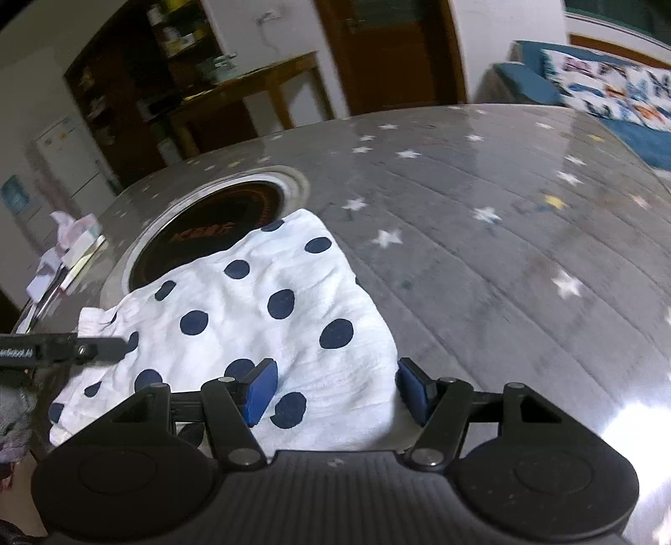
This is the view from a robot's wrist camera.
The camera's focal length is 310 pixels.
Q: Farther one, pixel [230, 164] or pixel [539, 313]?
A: pixel [230, 164]
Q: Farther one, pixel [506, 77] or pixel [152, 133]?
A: pixel [152, 133]
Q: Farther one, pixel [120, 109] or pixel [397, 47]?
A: pixel [120, 109]
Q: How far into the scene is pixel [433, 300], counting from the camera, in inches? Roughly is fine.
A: 8
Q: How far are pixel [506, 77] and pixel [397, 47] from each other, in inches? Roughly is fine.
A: 40
